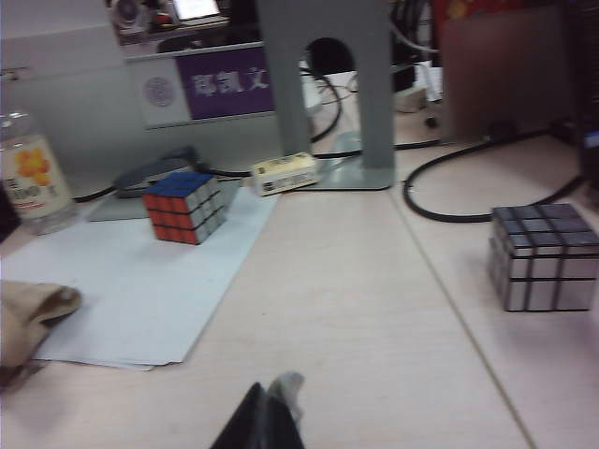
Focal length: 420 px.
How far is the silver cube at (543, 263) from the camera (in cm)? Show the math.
Real span ≈ 7.6 cm
Opposite edges: (543, 204), (543, 311)
Span in pixels = 311 - 204 = 107 px
Depth = focal length * real span / span in pixels = 420 * 7.6 / 107 = 29.8 cm
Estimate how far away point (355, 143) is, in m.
0.642
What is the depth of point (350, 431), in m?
0.239
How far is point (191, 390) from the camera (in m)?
0.279
